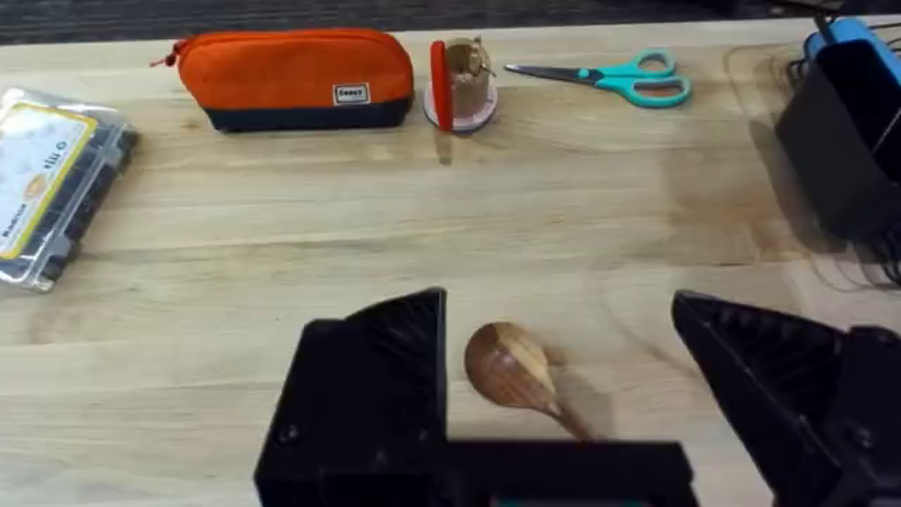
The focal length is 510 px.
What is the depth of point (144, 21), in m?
1.753
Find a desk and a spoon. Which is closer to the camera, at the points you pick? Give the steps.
Desk: at (423, 211), depth ≈ 53.0 cm
Spoon: at (517, 375), depth ≈ 46.3 cm
Compare the depths: 46.3 < 53.0
Answer: spoon
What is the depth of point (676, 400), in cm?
46.4
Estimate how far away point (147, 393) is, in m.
0.462
